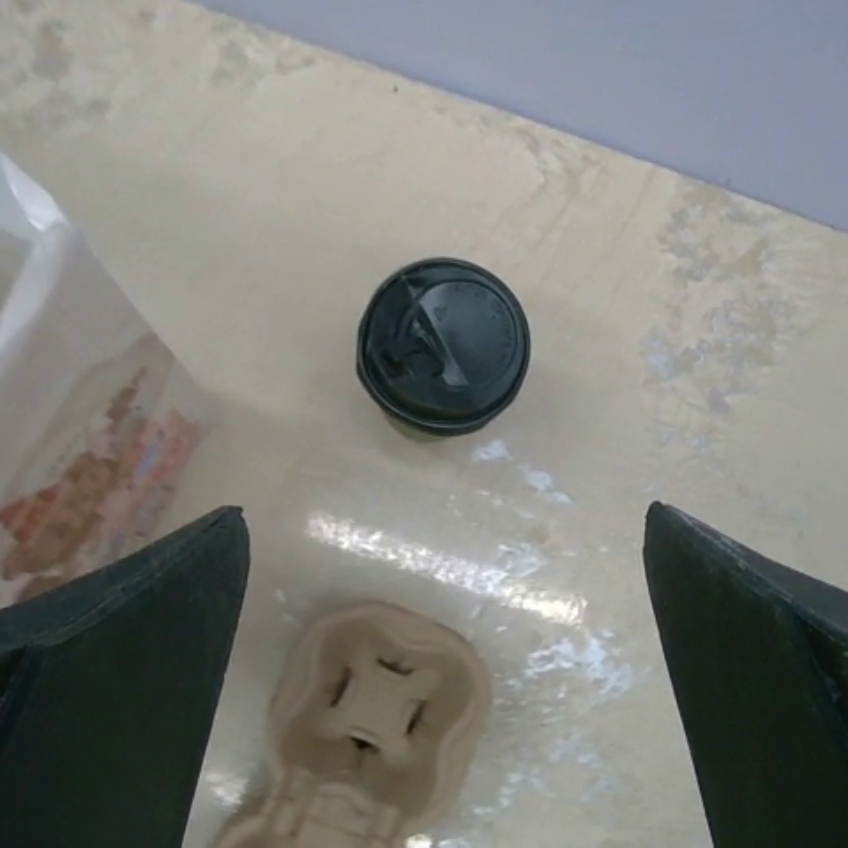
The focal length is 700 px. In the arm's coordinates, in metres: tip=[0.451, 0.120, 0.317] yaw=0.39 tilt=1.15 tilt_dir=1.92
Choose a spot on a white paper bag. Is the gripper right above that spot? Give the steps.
White paper bag: at (6, 336)
Going straight down, the gripper lands at: (402, 591)
Error right in the image ≈ -0.115 m
Error up in the image ≈ 0.052 m
Image right, in the arm's axes = (cos(yaw), sin(yaw)) = (cos(0.39), sin(0.39)) = (0.925, 0.380)
Image up, in the arm's axes = (-sin(yaw), cos(yaw)) = (-0.380, 0.925)
Move = error right × image right + error up × image up = -0.115 × (0.925, 0.380) + 0.052 × (-0.380, 0.925) = (-0.126, 0.004) m
Target = tip + move = (0.451, 0.120) + (-0.126, 0.004) = (0.325, 0.124) m
Distance to move = √((-0.126)² + 0.004²) = 0.126 m
Lined up (within 0.02 m)? 0.126 ≥ 0.02, so no
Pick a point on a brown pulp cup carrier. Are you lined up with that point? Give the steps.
Brown pulp cup carrier: at (384, 696)
Going straight down, the gripper lands at: (402, 591)
Error right in the image ≈ -0.010 m
Error up in the image ≈ -0.060 m
Image right, in the arm's axes = (cos(yaw), sin(yaw)) = (cos(0.39), sin(0.39)) = (0.925, 0.380)
Image up, in the arm's axes = (-sin(yaw), cos(yaw)) = (-0.380, 0.925)
Move = error right × image right + error up × image up = -0.010 × (0.925, 0.380) + (-0.060) × (-0.380, 0.925) = (0.014, -0.059) m
Target = tip + move = (0.451, 0.120) + (0.014, -0.059) = (0.465, 0.061) m
Distance to move = √(0.014² + (-0.059)²) = 0.061 m
Lined up (within 0.02 m)? 0.061 ≥ 0.02, so no
